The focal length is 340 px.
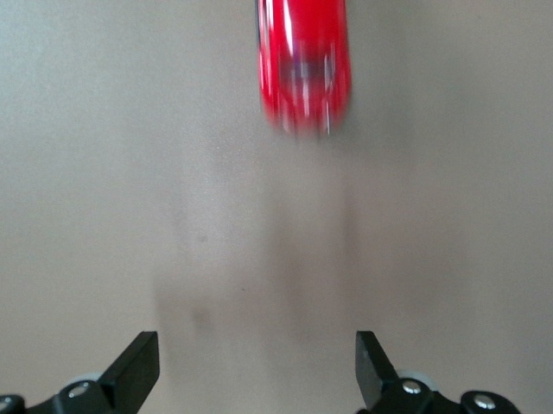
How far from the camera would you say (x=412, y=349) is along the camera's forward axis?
19.2cm

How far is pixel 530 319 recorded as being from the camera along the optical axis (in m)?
0.189

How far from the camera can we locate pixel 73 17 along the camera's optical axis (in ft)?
0.587

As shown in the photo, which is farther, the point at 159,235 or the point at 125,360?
the point at 159,235

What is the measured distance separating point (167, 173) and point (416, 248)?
0.477 ft

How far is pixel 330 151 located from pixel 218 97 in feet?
0.222

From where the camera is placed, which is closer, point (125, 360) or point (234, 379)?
point (125, 360)

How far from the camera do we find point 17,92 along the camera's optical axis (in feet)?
0.600

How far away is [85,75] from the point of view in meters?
0.182

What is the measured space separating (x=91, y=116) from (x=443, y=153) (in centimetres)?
19.5

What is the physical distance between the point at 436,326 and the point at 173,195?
16.7cm

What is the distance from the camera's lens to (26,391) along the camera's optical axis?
197 millimetres

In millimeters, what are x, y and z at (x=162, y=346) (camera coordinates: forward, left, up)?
(194, 68, -79)

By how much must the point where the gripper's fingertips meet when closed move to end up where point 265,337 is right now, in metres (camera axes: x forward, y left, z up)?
(0.028, -0.003, -0.011)

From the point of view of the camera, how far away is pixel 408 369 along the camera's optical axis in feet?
0.631

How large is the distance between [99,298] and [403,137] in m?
0.195

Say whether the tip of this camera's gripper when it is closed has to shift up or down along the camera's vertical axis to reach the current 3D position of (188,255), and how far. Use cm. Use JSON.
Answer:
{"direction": "up", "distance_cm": 3.7}

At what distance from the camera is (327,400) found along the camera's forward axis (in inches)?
7.68

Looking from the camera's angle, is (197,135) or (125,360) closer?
(125,360)

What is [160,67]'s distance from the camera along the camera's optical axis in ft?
0.593

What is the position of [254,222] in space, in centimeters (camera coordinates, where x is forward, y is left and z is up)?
(18.7, 1.4, -0.6)

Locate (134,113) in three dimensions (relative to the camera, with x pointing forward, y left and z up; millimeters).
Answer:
(183, 79, 54)

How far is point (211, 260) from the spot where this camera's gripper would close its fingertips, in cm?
5.1

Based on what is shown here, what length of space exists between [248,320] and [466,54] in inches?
7.42

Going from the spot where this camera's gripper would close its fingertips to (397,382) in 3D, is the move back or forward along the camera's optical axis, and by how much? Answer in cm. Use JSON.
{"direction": "back", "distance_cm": 5.7}
